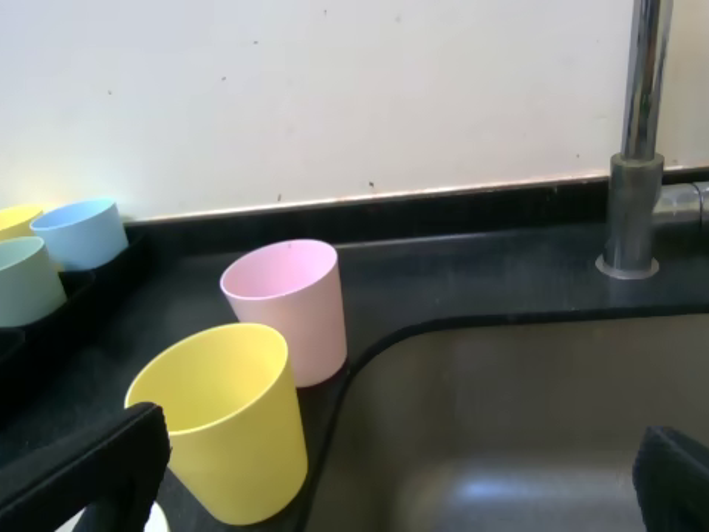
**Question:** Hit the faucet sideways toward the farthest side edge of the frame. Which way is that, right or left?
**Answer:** left

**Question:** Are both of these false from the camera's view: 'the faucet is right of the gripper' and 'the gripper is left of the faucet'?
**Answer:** no

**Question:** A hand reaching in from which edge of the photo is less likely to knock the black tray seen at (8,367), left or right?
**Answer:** right

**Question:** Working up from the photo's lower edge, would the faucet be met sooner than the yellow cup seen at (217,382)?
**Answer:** no

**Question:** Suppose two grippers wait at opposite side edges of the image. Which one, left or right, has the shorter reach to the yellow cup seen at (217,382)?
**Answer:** left

